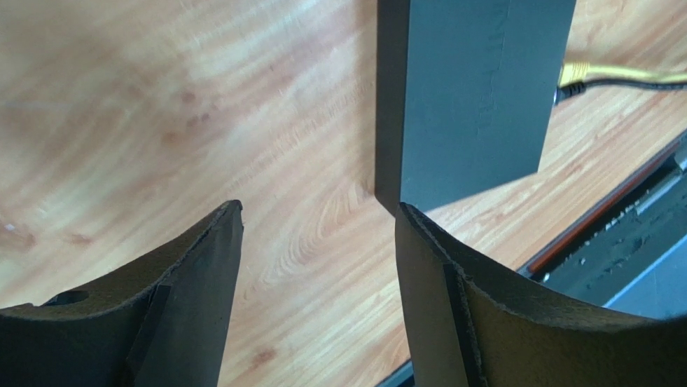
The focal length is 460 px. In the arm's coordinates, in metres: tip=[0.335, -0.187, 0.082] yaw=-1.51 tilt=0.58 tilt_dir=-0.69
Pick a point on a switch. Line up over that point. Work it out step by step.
Switch: at (482, 50)
Where the gripper would land: (253, 134)
Offset right in the image ≈ 0.104 m
Offset up in the image ≈ 0.035 m
Image right, in the arm's axes = (cos(yaw), sin(yaw)) = (cos(-1.51), sin(-1.51)) = (0.061, -0.998)
Image up, in the arm's axes = (-sin(yaw), cos(yaw)) = (0.998, 0.061)
Move = offset right × image right + offset up × image up = 0.104 × (0.061, -0.998) + 0.035 × (0.998, 0.061) = (0.041, -0.102) m
New position = tip + move = (0.335, -0.187) + (0.041, -0.102) = (0.376, -0.289) m
Distance to move = √(0.041² + (-0.102)²) = 0.110 m
Lined up already (within 0.02 m)? 0.110 ≥ 0.02, so no
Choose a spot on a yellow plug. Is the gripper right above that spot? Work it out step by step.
Yellow plug: at (579, 72)
Where the gripper would land: (253, 134)
Offset right in the image ≈ 0.215 m
Offset up in the image ≈ 0.006 m
Image right, in the arm's axes = (cos(yaw), sin(yaw)) = (cos(-1.51), sin(-1.51)) = (0.061, -0.998)
Image up, in the arm's axes = (-sin(yaw), cos(yaw)) = (0.998, 0.061)
Move = offset right × image right + offset up × image up = 0.215 × (0.061, -0.998) + 0.006 × (0.998, 0.061) = (0.019, -0.214) m
New position = tip + move = (0.335, -0.187) + (0.019, -0.214) = (0.354, -0.401) m
Distance to move = √(0.019² + (-0.214)²) = 0.215 m
Lined up (within 0.02 m)? 0.215 ≥ 0.02, so no
